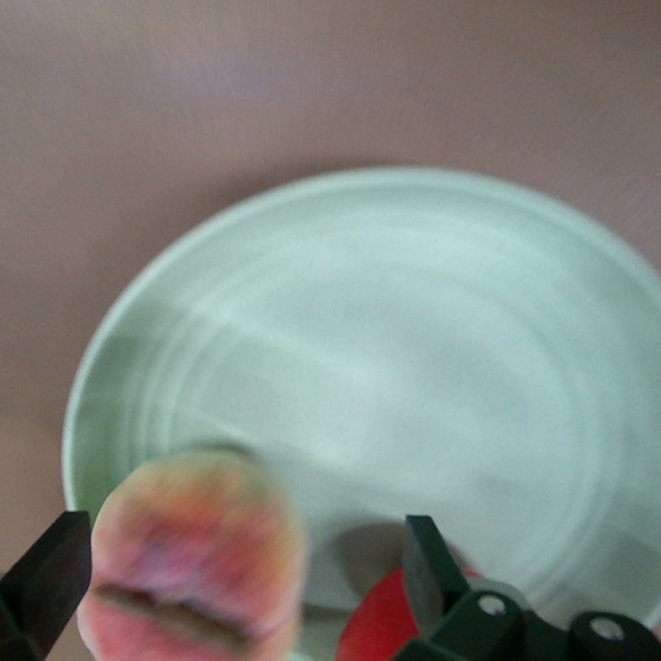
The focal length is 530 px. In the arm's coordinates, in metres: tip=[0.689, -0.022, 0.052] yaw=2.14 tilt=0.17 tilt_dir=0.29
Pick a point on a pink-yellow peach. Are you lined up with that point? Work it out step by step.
Pink-yellow peach: pixel (193, 558)
Where the gripper would land: (257, 493)
Error right in the image ≈ -0.019 m
Error up in the image ≈ -0.013 m
Image right, in the arm's axes = (cos(yaw), sin(yaw)) = (cos(2.14), sin(2.14)) = (-0.539, 0.842)
Image up, in the arm's axes = (-sin(yaw), cos(yaw)) = (-0.842, -0.539)
Move = error right × image right + error up × image up = -0.019 × (-0.539, 0.842) + (-0.013) × (-0.842, -0.539) = (0.021, -0.009) m
Target = tip + move = (0.689, -0.022) + (0.021, -0.009) = (0.710, -0.031) m
Length of the move = √(0.021² + (-0.009)²) = 0.023 m
Lined up (within 0.02 m)? 0.023 ≥ 0.02, so no
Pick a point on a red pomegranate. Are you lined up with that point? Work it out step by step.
Red pomegranate: pixel (384, 625)
Where the gripper would land: (257, 493)
Error right in the image ≈ 0.044 m
Error up in the image ≈ -0.047 m
Image right, in the arm's axes = (cos(yaw), sin(yaw)) = (cos(2.14), sin(2.14)) = (-0.539, 0.842)
Image up, in the arm's axes = (-sin(yaw), cos(yaw)) = (-0.842, -0.539)
Move = error right × image right + error up × image up = 0.044 × (-0.539, 0.842) + (-0.047) × (-0.842, -0.539) = (0.016, 0.062) m
Target = tip + move = (0.689, -0.022) + (0.016, 0.062) = (0.705, 0.040) m
Length of the move = √(0.016² + 0.062²) = 0.064 m
Lined up (within 0.02 m)? 0.064 ≥ 0.02, so no
